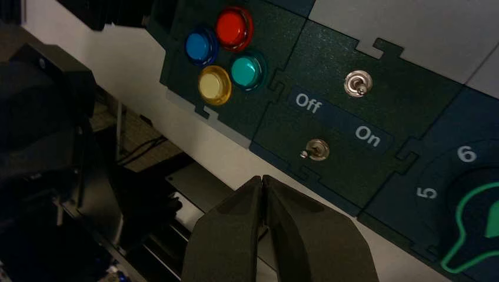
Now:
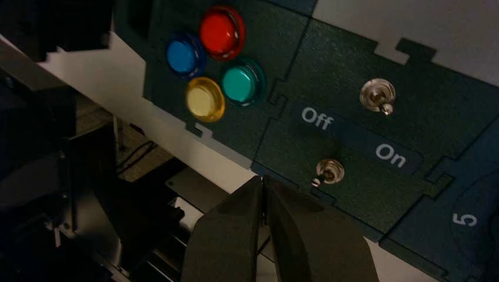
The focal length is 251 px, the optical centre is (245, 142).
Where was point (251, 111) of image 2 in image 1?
[253, 96]
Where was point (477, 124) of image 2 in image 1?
[435, 109]
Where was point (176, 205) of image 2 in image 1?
[175, 196]
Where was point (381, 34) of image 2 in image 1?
[361, 34]
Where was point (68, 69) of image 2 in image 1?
[88, 62]
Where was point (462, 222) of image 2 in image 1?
[425, 195]
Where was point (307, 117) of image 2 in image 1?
[300, 101]
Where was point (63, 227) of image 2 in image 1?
[69, 204]
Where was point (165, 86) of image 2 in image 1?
[181, 72]
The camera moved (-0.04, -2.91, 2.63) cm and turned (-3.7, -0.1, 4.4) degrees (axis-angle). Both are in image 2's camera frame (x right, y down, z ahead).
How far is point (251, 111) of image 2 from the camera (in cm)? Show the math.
In image 1: (253, 96)
Lens distortion: small
Corrected for the turn = (253, 96) rotated by (3.7, 0.1, -4.4) degrees = (249, 79)
Disparity in y = 79 - 111 = -32 px
Pixels from centre = 79 - 142 = -63 px
Depth = (focal length · move down - pixels from centre · move ahead) / disparity = (251 · (-2.91) - (-63) · 2.63) / (-32) = (-730.41 - (-165.69)) / (-32) = -564.72 / (-32) = 17.6 cm
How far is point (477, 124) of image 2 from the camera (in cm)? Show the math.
In image 1: (435, 109)
Lens distortion: small
Corrected for the turn = (435, 109) rotated by (3.7, 0.1, -4.4) degrees = (434, 78)
Disparity in y = 78 - 124 = -46 px
Pixels from centre = 78 - 142 = -64 px
Depth = (focal length · move down - pixels from centre · move ahead) / disparity = (251 · (-2.91) - (-64) · 2.63) / (-46) = (-730.41 - (-168.32)) / (-46) = -562.09 / (-46) = 12.2 cm
